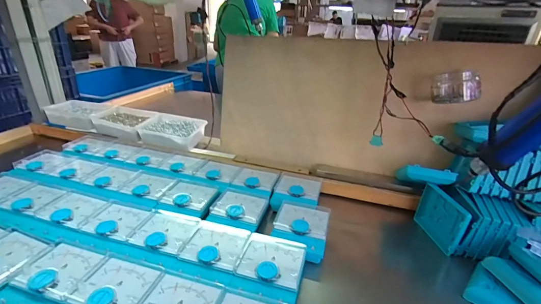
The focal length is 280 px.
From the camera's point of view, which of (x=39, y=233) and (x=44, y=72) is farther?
(x=44, y=72)

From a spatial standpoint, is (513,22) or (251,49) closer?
(251,49)

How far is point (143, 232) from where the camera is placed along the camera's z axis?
0.493 m

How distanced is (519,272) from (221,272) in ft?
1.514

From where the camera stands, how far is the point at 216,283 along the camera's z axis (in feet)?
1.334

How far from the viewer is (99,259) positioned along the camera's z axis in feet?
1.435

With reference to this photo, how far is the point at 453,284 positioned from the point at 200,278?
0.454 m

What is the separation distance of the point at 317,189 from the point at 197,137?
1.272ft

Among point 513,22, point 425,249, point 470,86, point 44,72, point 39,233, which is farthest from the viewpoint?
point 513,22

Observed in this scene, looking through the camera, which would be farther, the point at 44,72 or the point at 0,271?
the point at 44,72

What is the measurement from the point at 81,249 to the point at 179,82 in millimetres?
1446

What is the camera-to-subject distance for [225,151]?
31.05 inches

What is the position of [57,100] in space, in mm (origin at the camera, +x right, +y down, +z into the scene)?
(-702, -169, 937)

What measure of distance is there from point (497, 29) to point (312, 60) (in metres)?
2.196

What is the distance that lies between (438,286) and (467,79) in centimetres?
39.8

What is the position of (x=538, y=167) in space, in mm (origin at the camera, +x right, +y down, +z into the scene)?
(470, 27, 497)

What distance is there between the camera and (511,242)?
0.478 meters

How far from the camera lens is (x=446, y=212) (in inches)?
21.86

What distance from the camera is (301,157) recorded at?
720 mm

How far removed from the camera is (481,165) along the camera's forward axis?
0.369 metres

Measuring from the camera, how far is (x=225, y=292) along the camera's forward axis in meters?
0.396

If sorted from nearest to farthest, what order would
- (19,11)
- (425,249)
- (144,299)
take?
(144,299) → (425,249) → (19,11)

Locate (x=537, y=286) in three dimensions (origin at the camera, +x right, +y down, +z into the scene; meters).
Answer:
(0.393, 0.198, 0.417)
